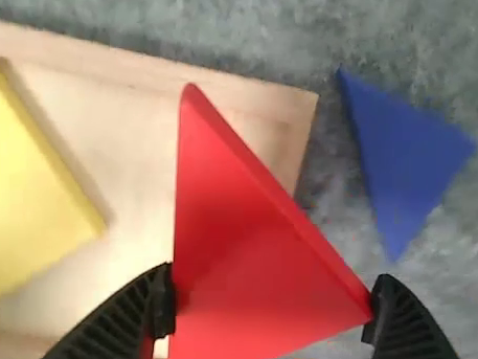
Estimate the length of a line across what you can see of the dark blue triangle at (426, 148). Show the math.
Real size ≈ 3.3 cm
Edge pixels: (361, 166), (469, 137)
Size in pixels = sqrt((469 - 361)^2 + (166 - 137)^2) = 112 px
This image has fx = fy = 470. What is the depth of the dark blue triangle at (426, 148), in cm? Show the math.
Distance = focal length * real size / size in pixels = 470 * 3.3 / 112 = 13.8 cm
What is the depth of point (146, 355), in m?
0.099
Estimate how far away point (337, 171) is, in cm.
15.9
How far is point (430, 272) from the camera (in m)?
0.166
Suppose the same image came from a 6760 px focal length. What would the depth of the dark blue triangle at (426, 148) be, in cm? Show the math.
Distance = focal length * real size / size in pixels = 6760 * 3.3 / 112 = 199.2 cm
